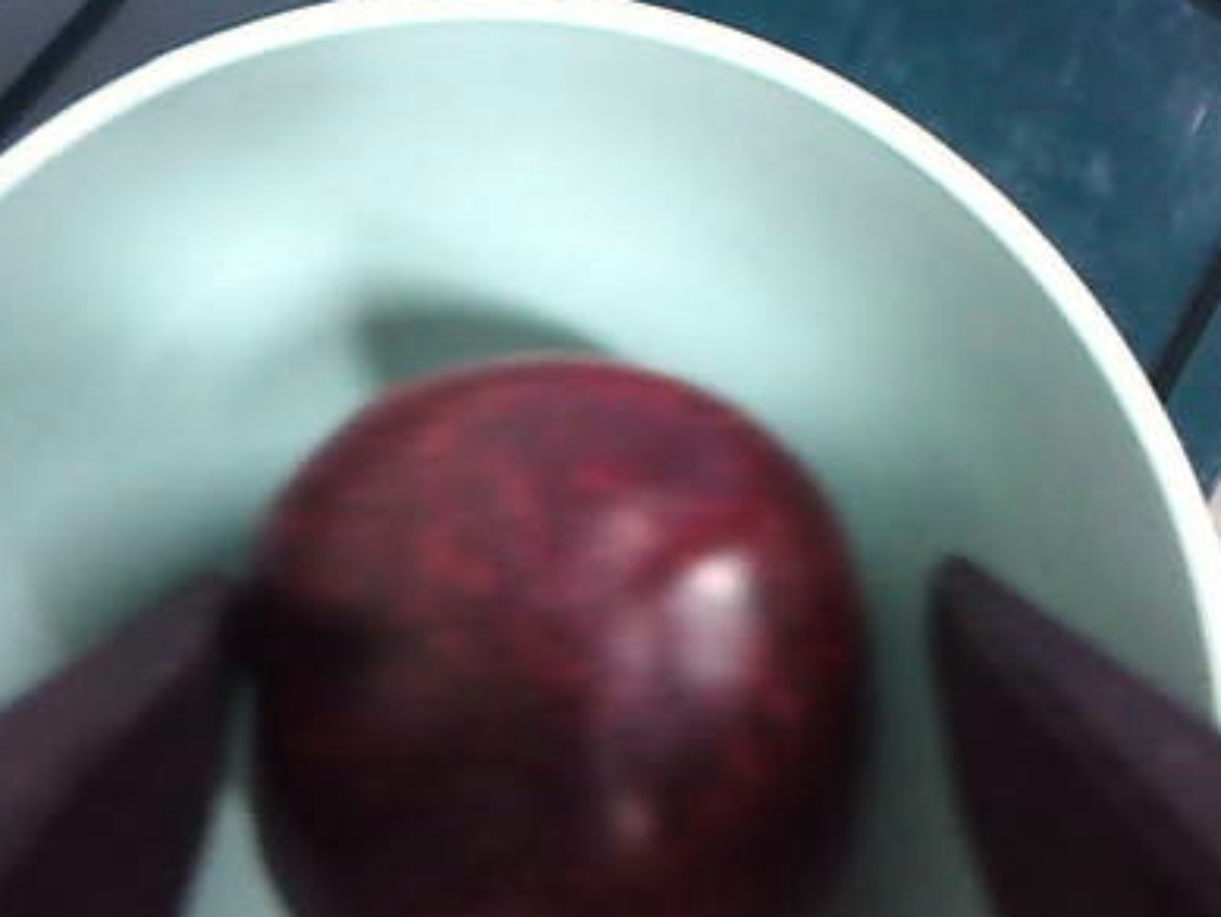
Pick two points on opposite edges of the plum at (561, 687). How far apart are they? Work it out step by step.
True size ~ 4.9 cm
Edge pixels: (252, 687), (871, 687)
Size in the image = 871 - 252 = 619 px
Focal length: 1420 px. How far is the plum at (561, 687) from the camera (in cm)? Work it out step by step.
Depth = focal length * true size / size in the image = 1420 * 4.9 / 619 = 11.2 cm
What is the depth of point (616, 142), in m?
0.145
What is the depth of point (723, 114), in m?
0.137
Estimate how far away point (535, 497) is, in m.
0.111
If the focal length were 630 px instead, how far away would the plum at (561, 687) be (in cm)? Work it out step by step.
Depth = focal length * true size / size in the image = 630 * 4.9 / 619 = 5.0 cm
